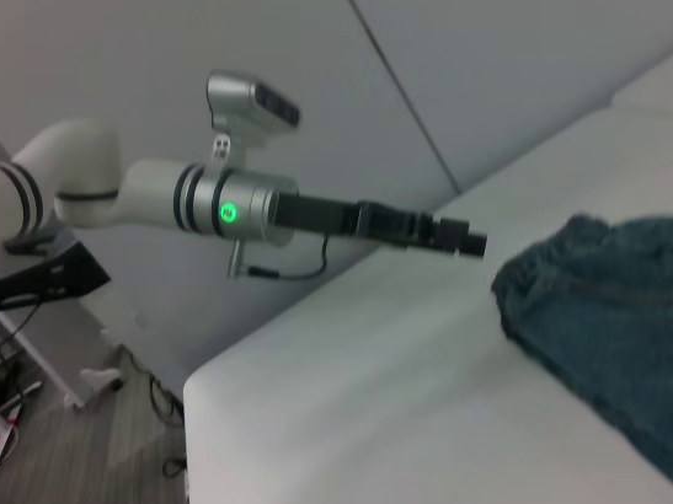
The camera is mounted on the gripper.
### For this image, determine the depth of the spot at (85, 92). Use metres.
0.790 m

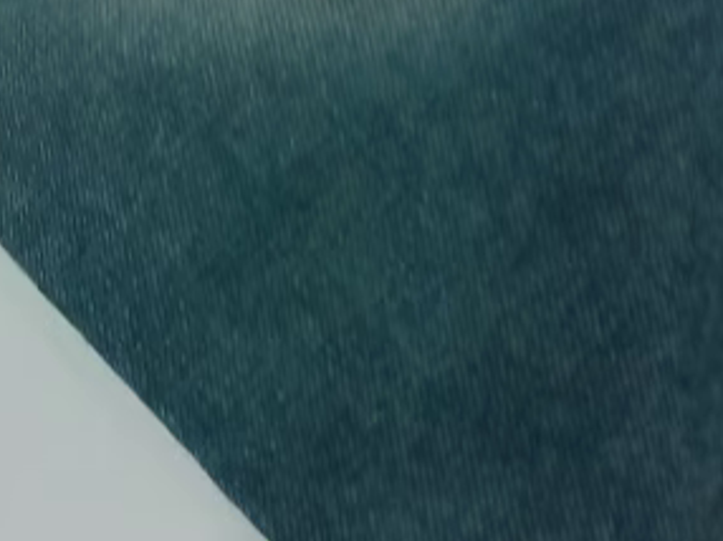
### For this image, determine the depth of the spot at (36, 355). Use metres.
0.236 m

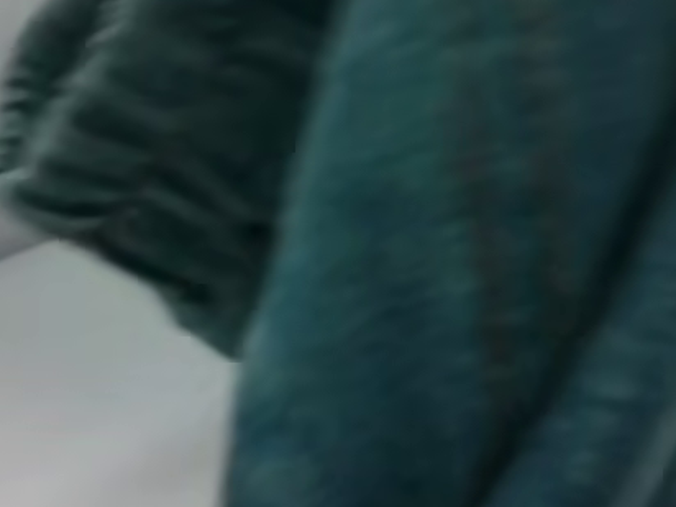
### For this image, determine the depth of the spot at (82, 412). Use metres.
0.465 m

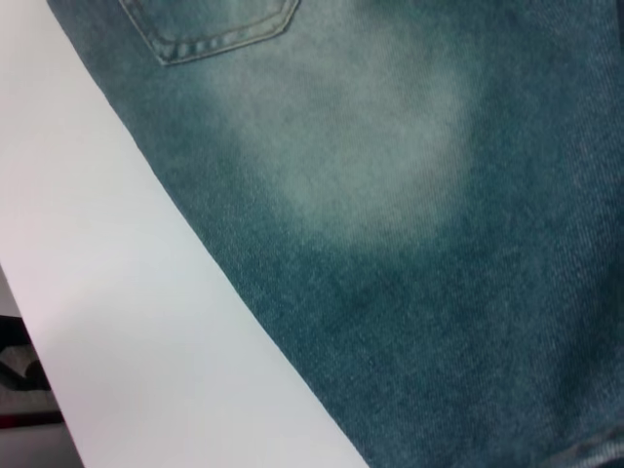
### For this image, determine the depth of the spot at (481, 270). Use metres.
0.217 m

